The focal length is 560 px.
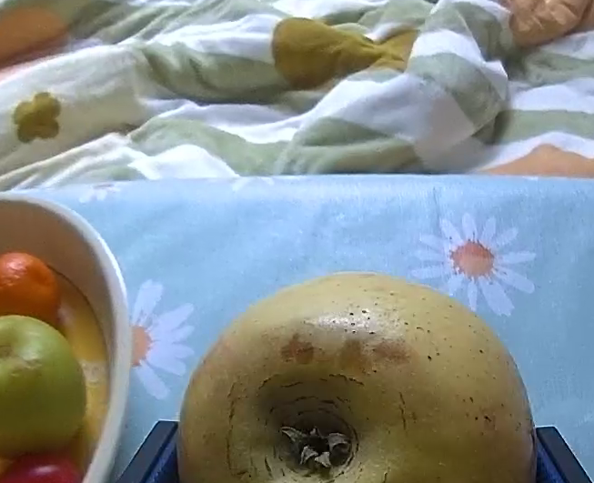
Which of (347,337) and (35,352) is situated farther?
(35,352)

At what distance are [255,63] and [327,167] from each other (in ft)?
0.779

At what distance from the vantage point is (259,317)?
93 mm

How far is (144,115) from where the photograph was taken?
0.624 meters

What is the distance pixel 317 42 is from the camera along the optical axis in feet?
2.019

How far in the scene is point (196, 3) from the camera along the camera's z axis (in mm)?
742

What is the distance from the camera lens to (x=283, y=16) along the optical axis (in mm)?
644

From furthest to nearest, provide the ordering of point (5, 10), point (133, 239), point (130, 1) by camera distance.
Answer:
1. point (130, 1)
2. point (5, 10)
3. point (133, 239)

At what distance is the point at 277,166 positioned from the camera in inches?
19.78

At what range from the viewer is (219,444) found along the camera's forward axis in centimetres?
8.3

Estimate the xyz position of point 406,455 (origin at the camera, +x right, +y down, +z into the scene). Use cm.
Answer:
(1.5, 3.0, 7.4)

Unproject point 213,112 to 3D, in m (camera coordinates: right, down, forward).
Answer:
(-0.095, -0.145, 0.616)

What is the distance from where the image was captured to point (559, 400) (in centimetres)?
18.8

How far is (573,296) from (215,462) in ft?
0.614

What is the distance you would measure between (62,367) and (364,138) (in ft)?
1.177

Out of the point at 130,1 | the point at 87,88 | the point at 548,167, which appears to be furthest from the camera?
the point at 130,1

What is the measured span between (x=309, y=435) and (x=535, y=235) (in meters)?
0.194

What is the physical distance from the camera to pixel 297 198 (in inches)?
10.54

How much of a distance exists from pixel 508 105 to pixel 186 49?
1.275 ft

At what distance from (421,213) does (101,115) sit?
0.485m

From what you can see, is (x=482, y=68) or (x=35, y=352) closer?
(x=35, y=352)

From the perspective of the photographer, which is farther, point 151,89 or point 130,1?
point 130,1

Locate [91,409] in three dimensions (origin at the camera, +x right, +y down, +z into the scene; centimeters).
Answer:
(-7.9, 6.1, 19.5)
